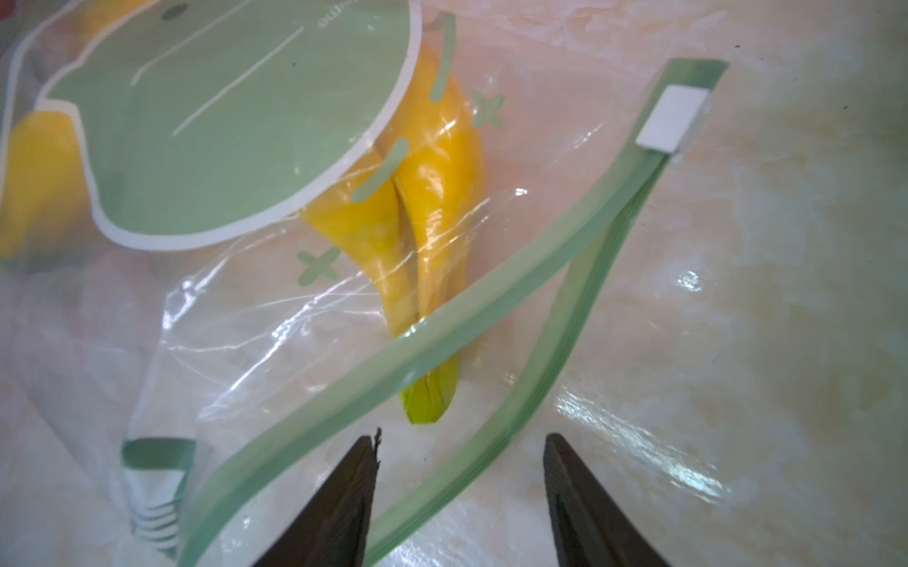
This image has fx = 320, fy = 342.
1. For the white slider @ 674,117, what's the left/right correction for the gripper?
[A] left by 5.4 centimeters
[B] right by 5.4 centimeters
[B] right by 5.4 centimeters
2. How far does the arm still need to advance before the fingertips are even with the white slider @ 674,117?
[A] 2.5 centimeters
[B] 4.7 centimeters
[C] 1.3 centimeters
[A] 2.5 centimeters
